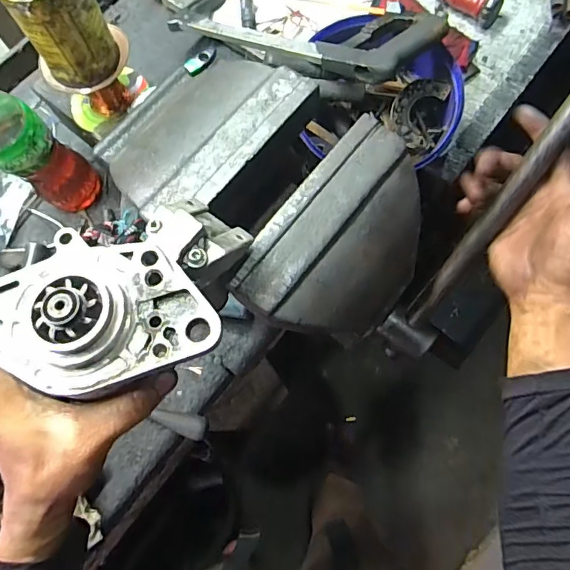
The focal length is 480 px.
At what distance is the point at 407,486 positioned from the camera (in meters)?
1.414

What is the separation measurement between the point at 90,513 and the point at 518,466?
0.469 meters

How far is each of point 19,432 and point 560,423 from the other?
37.9 cm

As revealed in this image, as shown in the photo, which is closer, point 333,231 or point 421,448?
point 333,231

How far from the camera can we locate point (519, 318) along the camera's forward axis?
0.408m

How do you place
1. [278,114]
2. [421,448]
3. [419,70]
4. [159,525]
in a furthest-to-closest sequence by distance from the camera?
1. [421,448]
2. [159,525]
3. [419,70]
4. [278,114]

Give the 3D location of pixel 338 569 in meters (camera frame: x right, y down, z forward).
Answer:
(0.067, 0.354, 0.647)

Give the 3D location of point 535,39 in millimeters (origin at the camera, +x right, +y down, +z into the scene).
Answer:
(394, -388, 725)

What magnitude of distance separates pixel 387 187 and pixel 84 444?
29.6 cm

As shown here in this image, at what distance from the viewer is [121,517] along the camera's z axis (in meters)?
0.630

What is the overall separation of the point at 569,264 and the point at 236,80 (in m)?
0.338

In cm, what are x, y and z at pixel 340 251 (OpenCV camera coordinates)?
(4.7, -2.9, 40.2)

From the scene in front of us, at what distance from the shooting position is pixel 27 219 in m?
0.707

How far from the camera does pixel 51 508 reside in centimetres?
31.0

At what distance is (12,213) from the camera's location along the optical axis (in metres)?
0.694

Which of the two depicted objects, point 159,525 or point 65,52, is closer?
point 65,52

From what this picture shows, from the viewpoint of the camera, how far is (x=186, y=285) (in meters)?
0.294

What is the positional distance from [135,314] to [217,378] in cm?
37.2

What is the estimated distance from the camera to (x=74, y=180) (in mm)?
679

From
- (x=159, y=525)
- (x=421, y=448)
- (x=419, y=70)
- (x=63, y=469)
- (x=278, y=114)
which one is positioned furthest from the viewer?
(x=421, y=448)

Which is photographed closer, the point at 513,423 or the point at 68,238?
the point at 68,238

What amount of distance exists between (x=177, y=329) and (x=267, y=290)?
0.115 m

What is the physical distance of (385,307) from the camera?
495 millimetres
